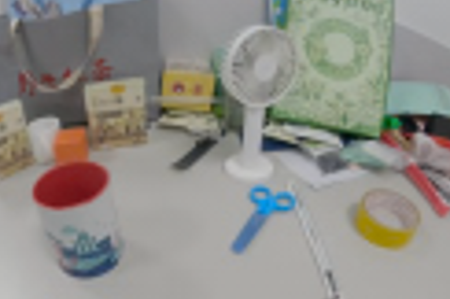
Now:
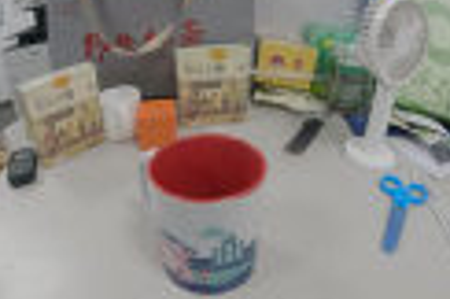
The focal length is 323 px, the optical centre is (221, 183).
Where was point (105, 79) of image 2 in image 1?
[32, 112]
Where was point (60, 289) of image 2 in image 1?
out of view
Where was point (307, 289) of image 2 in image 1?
[156, 278]
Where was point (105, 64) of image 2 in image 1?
[34, 98]
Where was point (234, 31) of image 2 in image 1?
[139, 64]
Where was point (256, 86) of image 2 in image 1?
[162, 111]
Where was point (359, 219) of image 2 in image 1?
[218, 224]
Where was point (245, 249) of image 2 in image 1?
[98, 243]
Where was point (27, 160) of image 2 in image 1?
out of view
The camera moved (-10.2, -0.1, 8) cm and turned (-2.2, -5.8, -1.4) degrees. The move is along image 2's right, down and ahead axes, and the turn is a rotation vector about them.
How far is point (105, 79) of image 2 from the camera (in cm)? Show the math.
Same point in image 1: (32, 112)
Lens distortion: too large to triangulate
Depth by eye ≈ 45.1 cm
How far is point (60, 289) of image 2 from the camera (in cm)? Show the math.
Same point in image 1: out of view, so can't triangulate
Depth by eye ≈ 23.2 cm
